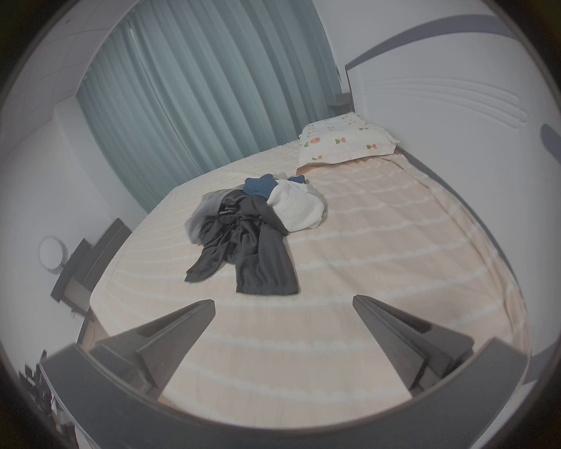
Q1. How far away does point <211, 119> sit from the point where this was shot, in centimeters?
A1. 124.1 centimeters.

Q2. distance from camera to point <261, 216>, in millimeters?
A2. 390 millimeters.

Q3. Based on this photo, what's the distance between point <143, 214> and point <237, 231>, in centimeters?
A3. 298.0 centimeters.

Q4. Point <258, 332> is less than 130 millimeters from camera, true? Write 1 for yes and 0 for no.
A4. 0

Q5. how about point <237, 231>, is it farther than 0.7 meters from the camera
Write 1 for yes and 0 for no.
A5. 0

